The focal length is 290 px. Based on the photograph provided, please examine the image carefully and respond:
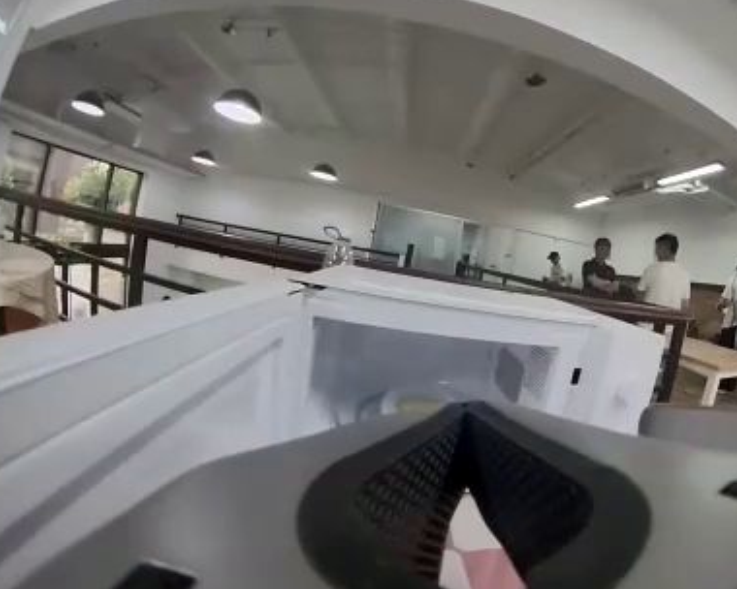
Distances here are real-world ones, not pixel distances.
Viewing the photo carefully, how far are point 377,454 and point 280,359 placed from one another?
0.211m

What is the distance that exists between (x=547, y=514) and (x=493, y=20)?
1.531 m

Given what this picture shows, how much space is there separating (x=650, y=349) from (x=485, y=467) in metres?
0.318

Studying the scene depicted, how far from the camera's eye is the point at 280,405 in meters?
0.282

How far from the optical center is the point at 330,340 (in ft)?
1.778

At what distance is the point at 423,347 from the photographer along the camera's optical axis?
0.555 m

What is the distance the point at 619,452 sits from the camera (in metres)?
0.053

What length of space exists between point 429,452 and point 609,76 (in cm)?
171.9

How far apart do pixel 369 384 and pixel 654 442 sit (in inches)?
19.48

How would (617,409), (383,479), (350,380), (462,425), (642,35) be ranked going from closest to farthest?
1. (383,479)
2. (462,425)
3. (617,409)
4. (350,380)
5. (642,35)

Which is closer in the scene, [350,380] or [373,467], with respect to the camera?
[373,467]

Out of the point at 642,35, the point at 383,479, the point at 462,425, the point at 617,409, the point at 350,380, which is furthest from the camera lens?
the point at 642,35

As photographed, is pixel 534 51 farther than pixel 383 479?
Yes

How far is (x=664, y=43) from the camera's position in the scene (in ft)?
2.112

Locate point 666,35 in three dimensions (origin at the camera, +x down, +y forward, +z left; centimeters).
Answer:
(-133.3, 62.9, -141.9)

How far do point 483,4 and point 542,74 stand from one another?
1557 millimetres

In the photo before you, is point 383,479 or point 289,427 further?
point 289,427

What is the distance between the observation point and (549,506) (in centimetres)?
5.8

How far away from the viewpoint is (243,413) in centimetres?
22.0

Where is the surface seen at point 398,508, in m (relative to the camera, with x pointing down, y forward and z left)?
(0.059, 0.073, -0.005)

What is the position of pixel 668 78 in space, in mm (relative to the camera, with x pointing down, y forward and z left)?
(-1030, 680, -1350)

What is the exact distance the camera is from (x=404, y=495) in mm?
76

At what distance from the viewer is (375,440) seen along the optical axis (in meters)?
0.083
